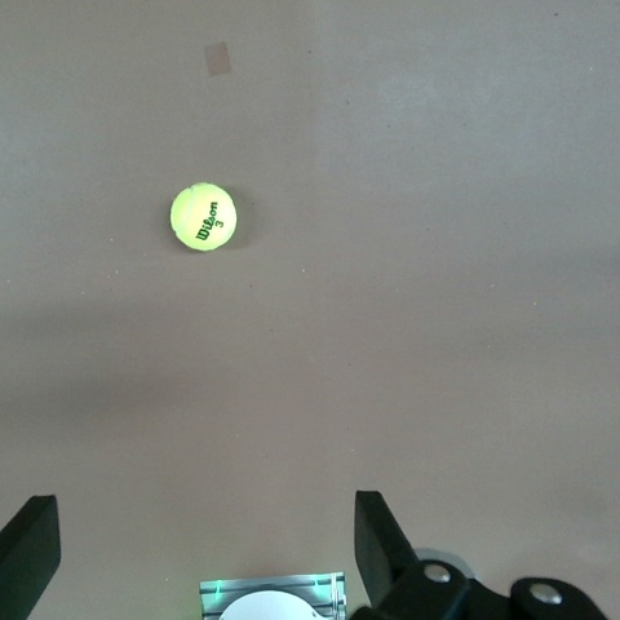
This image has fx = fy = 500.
For my lab report, what is the width of the tennis ball at [204, 218], in inches? Return JSON.
Answer:
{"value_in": 2.6}
